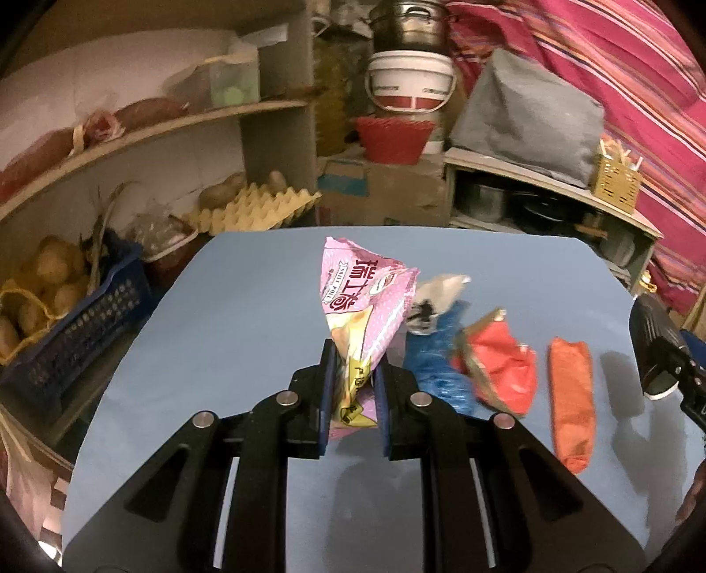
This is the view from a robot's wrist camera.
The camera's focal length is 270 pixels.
Input: I'd like the distance from the camera to point (403,68). [cm]
Output: 67.5
Input: Along the optical axis, what's the offset from point (373,280) to point (495,111), in cm?
Output: 53.2
Input: From where this photo was taken, how far away is point (351,292), in cm?
Output: 12.0
Input: distance from camera to point (152,202), in cm?
Output: 47.0
Input: I'm trying to tell which is farther from the camera, point (190,292) or point (470,427).
Output: point (190,292)
Input: What's the spatial distance between point (470,427) and point (152,202), in cm?
Output: 66.8
Input: Point (351,292) from point (373,280), distance, in cm?
Output: 1.1
